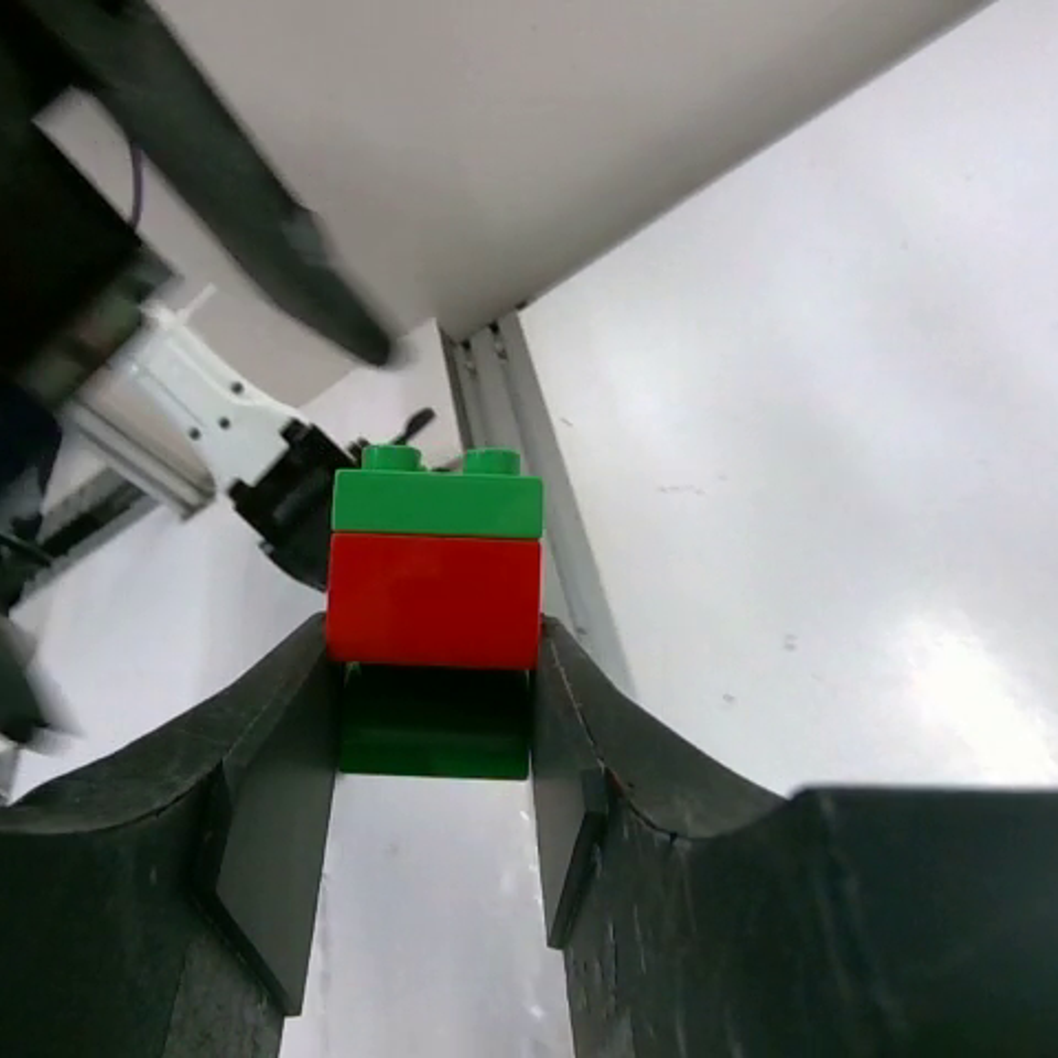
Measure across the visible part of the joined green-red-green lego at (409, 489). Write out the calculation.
True size ≈ 3.1 cm
Edge pixels: (336, 487), (541, 495)
Size in pixels = √((541 − 336)² + (495 − 487)²) = 205 px
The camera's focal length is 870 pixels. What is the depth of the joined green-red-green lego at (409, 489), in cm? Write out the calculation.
Distance from the camera = focal length × true size ÷ size in pixels = 870 × 3.1 ÷ 205 = 13.2 cm
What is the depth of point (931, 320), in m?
0.478
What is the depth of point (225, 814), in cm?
7.5
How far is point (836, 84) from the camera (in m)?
0.680
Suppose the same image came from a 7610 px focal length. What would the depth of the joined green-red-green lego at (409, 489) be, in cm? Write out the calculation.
Distance from the camera = focal length × true size ÷ size in pixels = 7610 × 3.1 ÷ 205 = 115.1 cm
